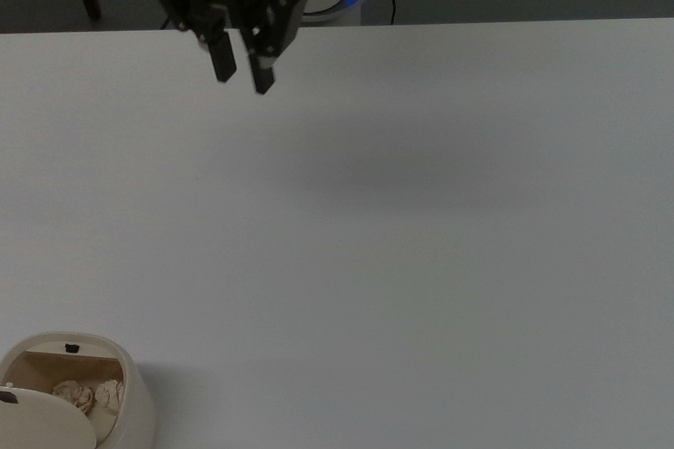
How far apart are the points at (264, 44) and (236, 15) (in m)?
0.033
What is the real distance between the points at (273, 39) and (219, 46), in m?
0.067
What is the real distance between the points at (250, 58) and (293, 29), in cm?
4.2
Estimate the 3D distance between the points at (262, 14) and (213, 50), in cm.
5.6
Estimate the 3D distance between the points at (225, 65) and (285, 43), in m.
0.074
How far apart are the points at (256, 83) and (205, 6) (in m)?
0.070
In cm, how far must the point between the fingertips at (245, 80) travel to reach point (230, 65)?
1.8
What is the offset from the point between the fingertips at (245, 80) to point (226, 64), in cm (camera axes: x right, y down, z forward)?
-1.5, -1.2, -0.4
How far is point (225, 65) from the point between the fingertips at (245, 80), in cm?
2.0
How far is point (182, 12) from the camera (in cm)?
59.8
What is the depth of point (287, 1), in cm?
53.7
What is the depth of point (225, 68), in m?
0.637
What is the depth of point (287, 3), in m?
0.538
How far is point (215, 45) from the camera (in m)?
0.614
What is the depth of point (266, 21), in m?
0.589
